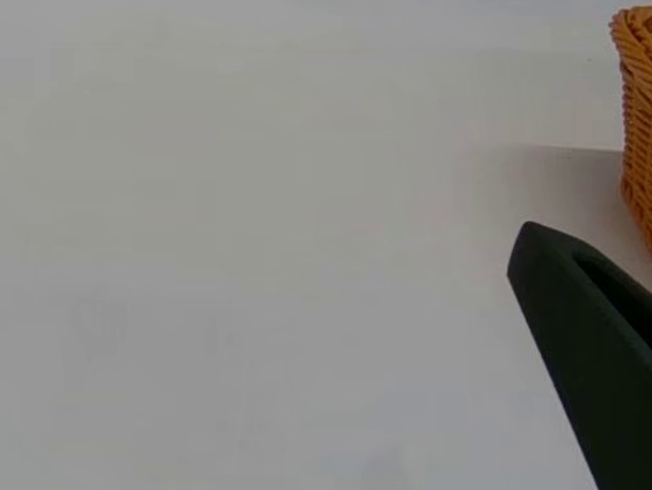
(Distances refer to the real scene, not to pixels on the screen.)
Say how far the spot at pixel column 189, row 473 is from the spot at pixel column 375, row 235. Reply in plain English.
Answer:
185 mm or so.
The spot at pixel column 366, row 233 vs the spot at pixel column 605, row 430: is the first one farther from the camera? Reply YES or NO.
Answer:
YES
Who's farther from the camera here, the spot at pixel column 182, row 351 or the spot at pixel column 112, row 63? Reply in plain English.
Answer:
The spot at pixel column 112, row 63.
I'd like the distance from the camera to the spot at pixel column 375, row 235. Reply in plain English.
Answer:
Its depth is about 464 mm.
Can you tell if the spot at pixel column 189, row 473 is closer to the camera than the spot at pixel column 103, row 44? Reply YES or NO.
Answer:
YES
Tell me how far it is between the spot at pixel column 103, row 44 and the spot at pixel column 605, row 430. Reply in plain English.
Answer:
Approximately 517 mm.
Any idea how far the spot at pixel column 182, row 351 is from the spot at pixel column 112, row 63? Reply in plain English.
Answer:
254 mm or so.
